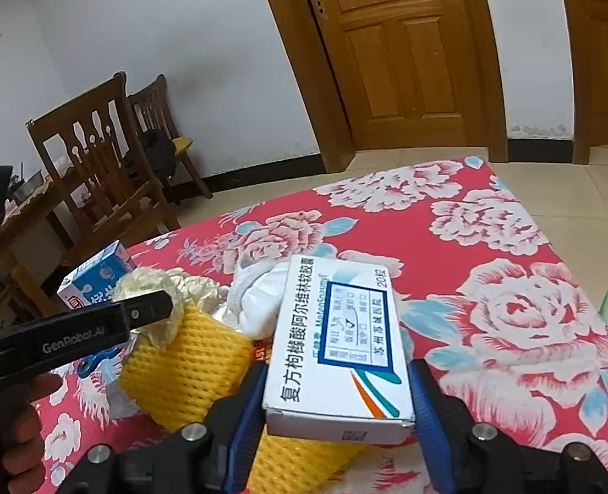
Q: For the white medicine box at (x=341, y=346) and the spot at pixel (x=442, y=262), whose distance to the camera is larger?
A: spot at pixel (x=442, y=262)
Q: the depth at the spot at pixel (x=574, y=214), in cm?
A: 97.9
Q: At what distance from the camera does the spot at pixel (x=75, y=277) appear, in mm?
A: 359
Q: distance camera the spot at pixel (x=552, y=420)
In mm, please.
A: 124
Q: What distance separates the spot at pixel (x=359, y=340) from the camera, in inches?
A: 4.7
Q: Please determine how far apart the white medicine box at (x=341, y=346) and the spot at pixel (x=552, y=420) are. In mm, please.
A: 128
